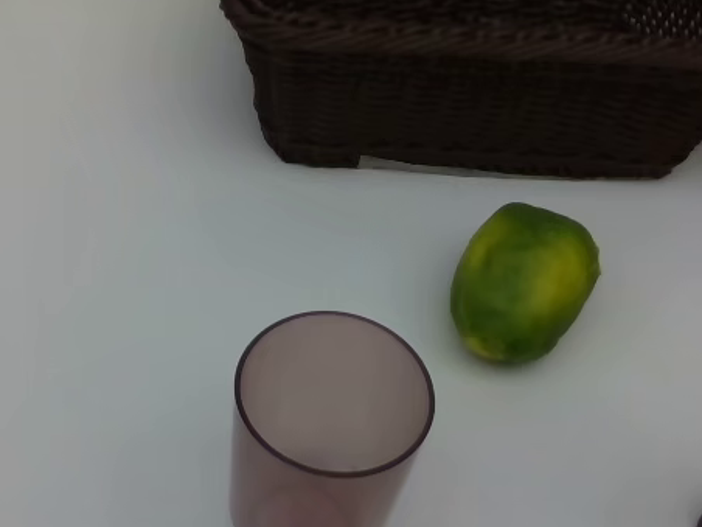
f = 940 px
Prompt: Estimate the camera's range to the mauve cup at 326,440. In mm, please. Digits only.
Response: 387

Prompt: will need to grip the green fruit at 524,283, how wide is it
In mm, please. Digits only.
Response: 61

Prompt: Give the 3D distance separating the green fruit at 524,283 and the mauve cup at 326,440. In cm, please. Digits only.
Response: 12.2

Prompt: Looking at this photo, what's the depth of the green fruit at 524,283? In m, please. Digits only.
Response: 0.428

